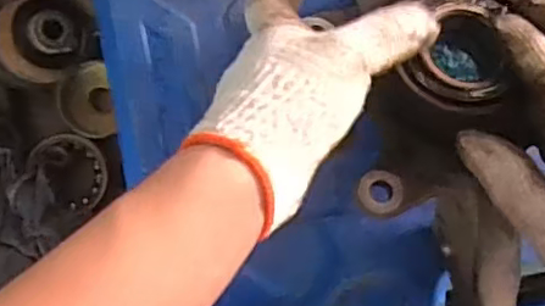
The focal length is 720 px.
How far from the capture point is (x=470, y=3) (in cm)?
38.2

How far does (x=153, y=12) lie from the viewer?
1.552 ft

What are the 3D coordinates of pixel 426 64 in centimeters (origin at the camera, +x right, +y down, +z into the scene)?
(7.8, -4.5, 36.8)

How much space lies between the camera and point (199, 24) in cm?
47.4

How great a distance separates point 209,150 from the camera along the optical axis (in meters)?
0.294

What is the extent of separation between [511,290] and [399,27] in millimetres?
179

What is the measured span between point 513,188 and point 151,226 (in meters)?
0.170

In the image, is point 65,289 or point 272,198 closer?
point 65,289

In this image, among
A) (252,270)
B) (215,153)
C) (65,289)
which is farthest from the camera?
(252,270)

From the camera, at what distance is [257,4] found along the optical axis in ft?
1.257

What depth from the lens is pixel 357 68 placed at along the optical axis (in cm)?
31.7

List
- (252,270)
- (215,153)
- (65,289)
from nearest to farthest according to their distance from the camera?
(65,289), (215,153), (252,270)

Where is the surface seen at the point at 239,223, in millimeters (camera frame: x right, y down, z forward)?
(-14, 29, 301)

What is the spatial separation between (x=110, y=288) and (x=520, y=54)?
0.713 feet

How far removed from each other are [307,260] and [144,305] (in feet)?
0.693

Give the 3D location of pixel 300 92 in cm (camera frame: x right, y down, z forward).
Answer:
(1.2, -2.6, 30.6)

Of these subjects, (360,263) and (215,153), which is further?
(360,263)

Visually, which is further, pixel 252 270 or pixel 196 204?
pixel 252 270

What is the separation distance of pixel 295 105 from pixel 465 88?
0.350 ft

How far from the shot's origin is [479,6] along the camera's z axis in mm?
381

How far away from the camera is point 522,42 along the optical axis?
34.8 cm

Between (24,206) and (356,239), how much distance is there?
0.263 m

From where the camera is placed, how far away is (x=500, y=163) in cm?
34.0
